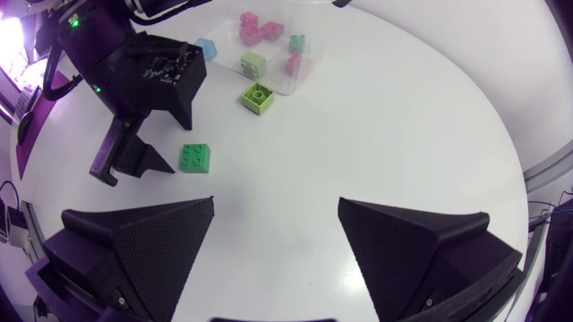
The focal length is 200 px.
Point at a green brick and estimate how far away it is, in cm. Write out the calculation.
Position in the image: (194, 158)
Edges: (194, 144), (194, 173)
Size in pixels = 173 - 144 = 29 px
True size ~ 3.4 cm
Depth = focal length * true size / size in pixels = 200 * 3.4 / 29 = 23.4 cm
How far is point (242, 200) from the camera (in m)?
0.227
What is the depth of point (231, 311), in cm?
17.3
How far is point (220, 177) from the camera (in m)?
0.237
